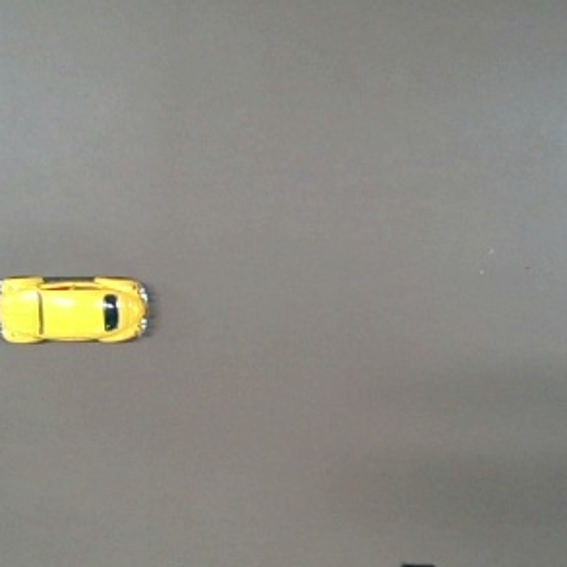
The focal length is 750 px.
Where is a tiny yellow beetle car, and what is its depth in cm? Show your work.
Pixel: (103, 310)
Edge pixels: (71, 277), (71, 341)
Apparent size = 341 − 277 = 64 px
Physical size ≈ 4.5 cm
Depth = focal length × physical size / apparent size = 750 × 4.5 / 64 = 52.7 cm
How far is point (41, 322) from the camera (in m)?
0.523
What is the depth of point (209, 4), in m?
0.531
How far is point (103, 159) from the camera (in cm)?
54.5
